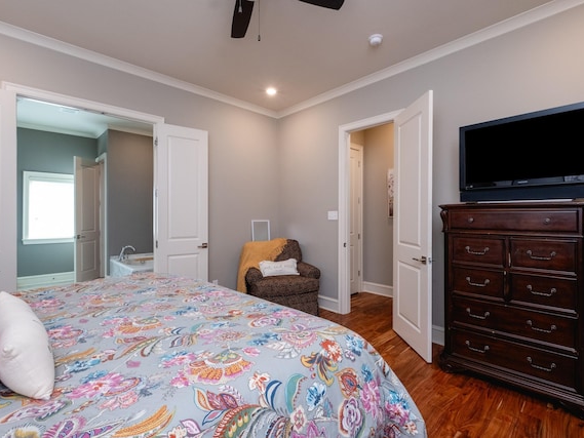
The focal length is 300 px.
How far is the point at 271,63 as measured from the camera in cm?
298

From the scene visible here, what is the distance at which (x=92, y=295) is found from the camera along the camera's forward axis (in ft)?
5.84

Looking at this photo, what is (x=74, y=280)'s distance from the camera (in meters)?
5.46

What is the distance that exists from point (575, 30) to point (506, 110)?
0.62 m

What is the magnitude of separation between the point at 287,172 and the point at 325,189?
765 millimetres

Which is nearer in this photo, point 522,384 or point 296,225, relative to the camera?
point 522,384

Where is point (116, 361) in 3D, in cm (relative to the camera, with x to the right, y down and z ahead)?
(-57, 47, 99)

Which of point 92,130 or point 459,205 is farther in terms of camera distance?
point 92,130

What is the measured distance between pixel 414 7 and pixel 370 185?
2.76 metres

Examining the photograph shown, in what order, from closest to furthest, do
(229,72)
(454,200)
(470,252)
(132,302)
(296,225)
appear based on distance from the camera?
(132,302) → (470,252) → (454,200) → (229,72) → (296,225)

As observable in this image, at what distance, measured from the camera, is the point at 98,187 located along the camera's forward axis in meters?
5.34

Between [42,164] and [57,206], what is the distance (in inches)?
31.7

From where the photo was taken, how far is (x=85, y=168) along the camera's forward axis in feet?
16.7

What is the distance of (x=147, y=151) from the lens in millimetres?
5229

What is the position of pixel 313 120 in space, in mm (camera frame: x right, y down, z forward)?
(293, -1309, 3940)

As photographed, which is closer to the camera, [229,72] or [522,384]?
[522,384]

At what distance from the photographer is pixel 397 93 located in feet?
10.1

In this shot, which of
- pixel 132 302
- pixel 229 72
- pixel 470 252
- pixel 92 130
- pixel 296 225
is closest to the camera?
pixel 132 302

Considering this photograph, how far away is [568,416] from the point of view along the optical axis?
1743 millimetres

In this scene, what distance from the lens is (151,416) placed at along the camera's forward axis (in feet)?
2.39

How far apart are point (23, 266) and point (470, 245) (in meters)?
6.74

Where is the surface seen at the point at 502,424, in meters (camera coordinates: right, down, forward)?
(1.24, 1.20, 1.70)

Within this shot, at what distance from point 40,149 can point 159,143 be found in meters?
3.58
